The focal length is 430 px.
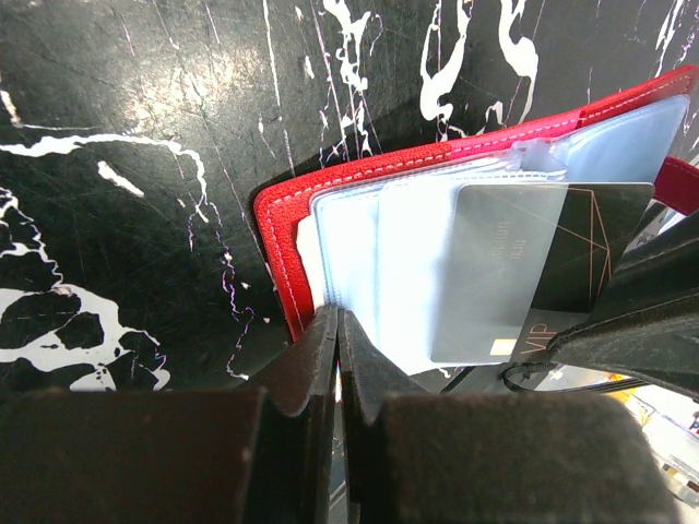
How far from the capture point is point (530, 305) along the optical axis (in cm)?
14.6

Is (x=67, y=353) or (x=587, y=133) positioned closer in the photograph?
(x=67, y=353)

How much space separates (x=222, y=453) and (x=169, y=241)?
82mm

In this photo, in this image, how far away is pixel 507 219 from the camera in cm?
12.2

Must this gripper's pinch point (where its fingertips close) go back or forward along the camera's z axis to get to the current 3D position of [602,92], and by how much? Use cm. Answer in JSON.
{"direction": "forward", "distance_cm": 6.2}

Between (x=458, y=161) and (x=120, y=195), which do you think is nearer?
(x=120, y=195)

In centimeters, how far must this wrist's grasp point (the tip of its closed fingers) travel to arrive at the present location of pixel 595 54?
16.7

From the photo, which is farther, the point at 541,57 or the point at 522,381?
the point at 522,381

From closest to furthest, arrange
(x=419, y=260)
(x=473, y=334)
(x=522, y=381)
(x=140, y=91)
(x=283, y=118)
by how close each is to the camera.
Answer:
(x=140, y=91) < (x=283, y=118) < (x=419, y=260) < (x=473, y=334) < (x=522, y=381)

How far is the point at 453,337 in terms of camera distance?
16.0 centimetres

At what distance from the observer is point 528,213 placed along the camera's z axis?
0.392 feet

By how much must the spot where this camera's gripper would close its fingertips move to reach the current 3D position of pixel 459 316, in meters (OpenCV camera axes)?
(0.044, 0.000, 0.003)

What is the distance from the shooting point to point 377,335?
15.5 centimetres

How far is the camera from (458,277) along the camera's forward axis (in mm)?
139

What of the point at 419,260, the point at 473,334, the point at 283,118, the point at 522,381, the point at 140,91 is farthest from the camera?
the point at 522,381

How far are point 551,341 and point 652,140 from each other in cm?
7.4

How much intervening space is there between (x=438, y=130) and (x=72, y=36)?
10.8cm

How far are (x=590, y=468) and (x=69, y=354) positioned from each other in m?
0.11

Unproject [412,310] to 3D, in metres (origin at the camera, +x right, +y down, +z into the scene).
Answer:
(0.025, 0.016, 0.149)

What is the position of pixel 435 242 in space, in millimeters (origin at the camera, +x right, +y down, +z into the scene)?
(28, -7, 130)

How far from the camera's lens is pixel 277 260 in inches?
4.81

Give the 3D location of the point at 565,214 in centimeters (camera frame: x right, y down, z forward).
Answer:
(6.3, -1.4, 11.9)

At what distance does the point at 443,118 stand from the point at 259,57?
72 millimetres

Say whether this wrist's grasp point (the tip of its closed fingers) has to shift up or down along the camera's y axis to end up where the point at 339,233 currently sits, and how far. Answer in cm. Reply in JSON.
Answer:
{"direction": "up", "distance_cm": 2.7}

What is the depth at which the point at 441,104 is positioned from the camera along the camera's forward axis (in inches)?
5.56

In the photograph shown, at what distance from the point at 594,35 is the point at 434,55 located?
0.337 ft

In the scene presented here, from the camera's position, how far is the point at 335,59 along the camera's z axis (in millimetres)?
109
